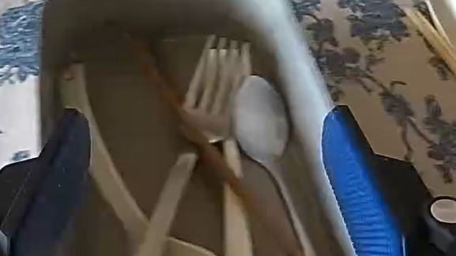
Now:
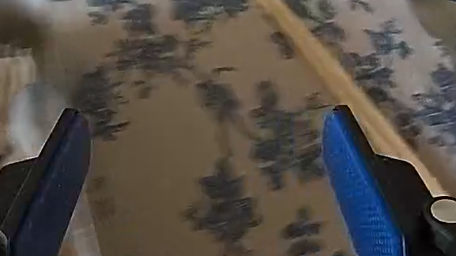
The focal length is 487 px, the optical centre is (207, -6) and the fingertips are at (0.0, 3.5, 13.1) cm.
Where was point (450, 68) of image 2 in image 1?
out of view
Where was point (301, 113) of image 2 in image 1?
out of view
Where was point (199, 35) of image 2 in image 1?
[375, 52]
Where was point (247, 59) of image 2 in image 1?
[414, 77]
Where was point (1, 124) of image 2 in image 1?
[224, 111]
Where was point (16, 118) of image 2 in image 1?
[243, 106]
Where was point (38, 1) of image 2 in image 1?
[272, 4]
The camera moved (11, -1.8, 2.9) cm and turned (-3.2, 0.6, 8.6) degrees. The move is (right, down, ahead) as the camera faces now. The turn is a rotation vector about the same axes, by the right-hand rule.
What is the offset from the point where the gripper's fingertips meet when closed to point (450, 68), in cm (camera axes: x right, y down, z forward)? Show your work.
In image 1: out of view, so can't triangulate
Estimated depth: about 24.5 cm
Right of the camera: about 13.5 cm
Down from the camera: about 4.1 cm
Offset = (right, down, depth) - fingertips = (13.5, 4.1, 24.5) - (0.0, 3.5, 13.1) = (13.5, 0.6, 11.4) cm
Is that point where the fingertips would close? no
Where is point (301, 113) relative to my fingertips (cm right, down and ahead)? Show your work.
In image 1: out of view, so can't triangulate
Estimated depth: about 23.1 cm
Right of the camera: about 4.6 cm
Down from the camera: about 5.8 cm
Offset = (right, down, depth) - fingertips = (4.6, 5.8, 23.1) - (0.0, 3.5, 13.1) = (4.6, 2.3, 10.0) cm
Is that point where the fingertips would close? no
